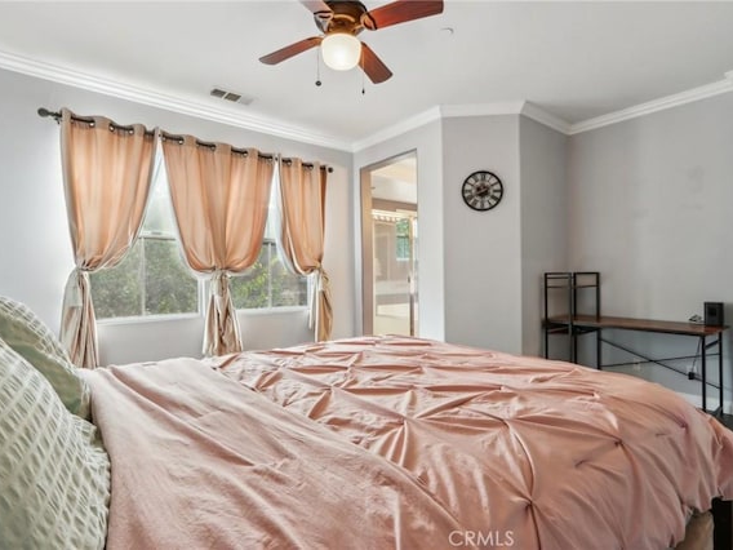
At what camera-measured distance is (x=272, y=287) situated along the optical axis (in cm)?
408

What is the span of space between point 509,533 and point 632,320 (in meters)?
3.61

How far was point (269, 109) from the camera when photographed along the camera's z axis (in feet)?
12.0

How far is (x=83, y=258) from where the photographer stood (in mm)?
2883

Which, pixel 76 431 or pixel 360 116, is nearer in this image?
pixel 76 431

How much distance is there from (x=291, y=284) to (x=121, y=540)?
3626mm

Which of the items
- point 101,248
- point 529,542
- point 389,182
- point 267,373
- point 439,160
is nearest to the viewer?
point 529,542

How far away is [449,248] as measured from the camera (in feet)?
12.3

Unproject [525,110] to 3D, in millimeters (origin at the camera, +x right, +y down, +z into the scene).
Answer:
(1519, -1569, 3640)

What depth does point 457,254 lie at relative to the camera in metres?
3.74

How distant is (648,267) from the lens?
364cm

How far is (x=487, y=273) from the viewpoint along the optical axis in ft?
12.2

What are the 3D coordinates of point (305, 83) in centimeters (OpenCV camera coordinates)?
(-51, -161, 319)

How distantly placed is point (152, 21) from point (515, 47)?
7.96 feet

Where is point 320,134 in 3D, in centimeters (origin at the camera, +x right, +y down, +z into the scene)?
(-52, -160, 435)

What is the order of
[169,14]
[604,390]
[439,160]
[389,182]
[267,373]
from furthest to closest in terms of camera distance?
[389,182], [439,160], [169,14], [267,373], [604,390]

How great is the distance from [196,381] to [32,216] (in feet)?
7.68

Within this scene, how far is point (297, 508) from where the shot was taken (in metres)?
0.74

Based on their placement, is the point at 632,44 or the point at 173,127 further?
the point at 173,127

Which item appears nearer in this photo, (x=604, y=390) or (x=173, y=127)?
(x=604, y=390)

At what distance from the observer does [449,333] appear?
12.1ft

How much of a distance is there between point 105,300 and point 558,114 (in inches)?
178

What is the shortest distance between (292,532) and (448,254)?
3281mm
